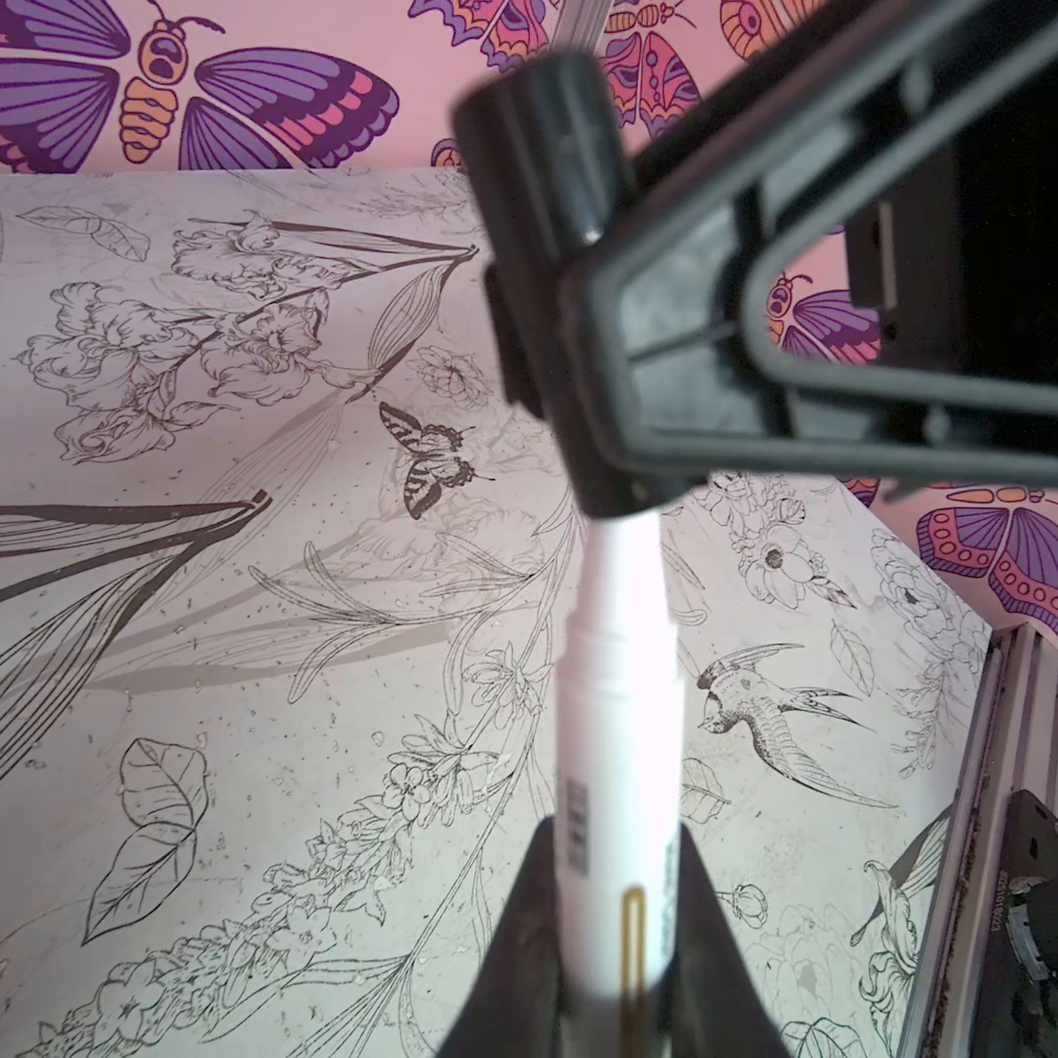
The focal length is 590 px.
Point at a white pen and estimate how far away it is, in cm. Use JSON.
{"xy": [592, 743], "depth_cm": 5.7}
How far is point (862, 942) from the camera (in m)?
0.332
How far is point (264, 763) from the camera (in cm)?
25.8
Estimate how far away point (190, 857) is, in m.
0.230
